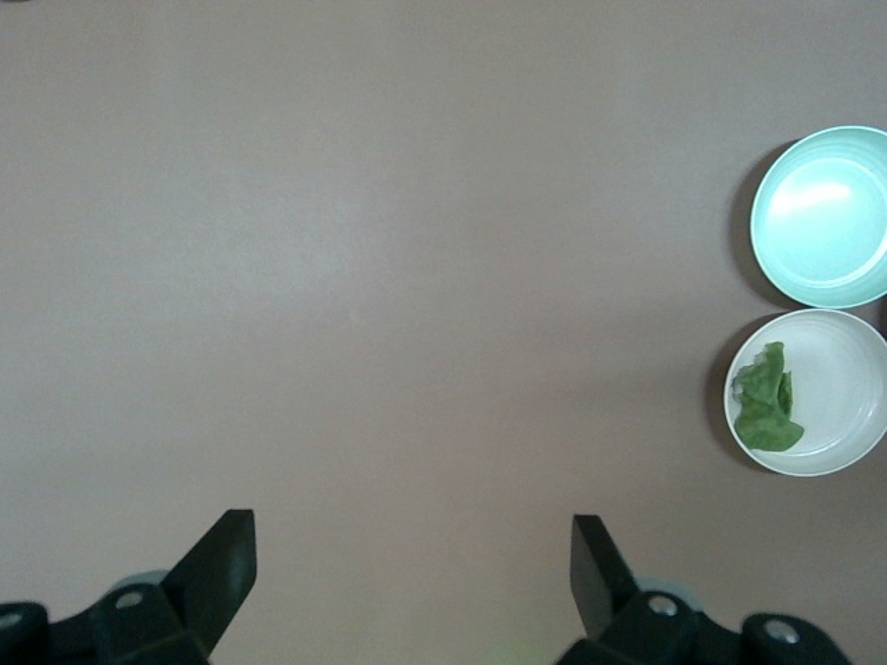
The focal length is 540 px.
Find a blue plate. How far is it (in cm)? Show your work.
Pixel: (821, 201)
Edge pixels: (819, 132), (819, 306)
Apparent span = 306 − 132 = 174 px
Physical span ≈ 19.1 cm
Depth = focal length × physical span ÷ apparent span = 540 × 19.1 ÷ 174 = 59.3 cm
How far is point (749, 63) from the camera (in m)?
0.592
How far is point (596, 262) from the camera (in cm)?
62.3
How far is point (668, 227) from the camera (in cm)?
61.6
